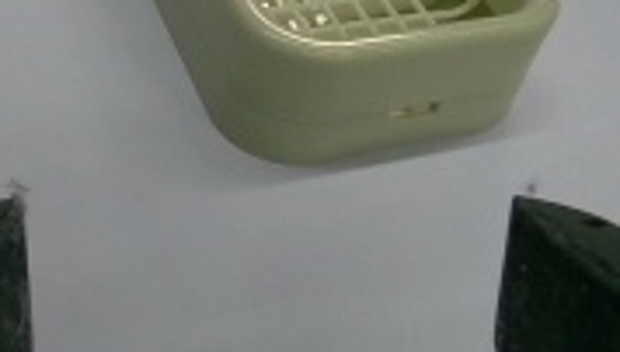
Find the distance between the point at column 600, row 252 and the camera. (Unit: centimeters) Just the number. 8.9
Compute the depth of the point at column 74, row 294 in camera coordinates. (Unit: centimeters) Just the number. 14.5
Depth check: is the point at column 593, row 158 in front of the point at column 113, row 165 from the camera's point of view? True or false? false
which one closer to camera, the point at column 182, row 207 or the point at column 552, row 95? point at column 182, row 207
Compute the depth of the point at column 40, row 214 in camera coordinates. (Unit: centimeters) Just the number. 15.5
